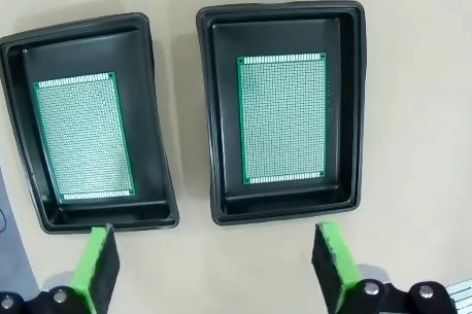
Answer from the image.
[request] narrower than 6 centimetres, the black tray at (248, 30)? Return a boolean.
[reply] false
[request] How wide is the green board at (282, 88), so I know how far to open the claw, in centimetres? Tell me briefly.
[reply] For the green board at (282, 88), the width is 8.0 centimetres.
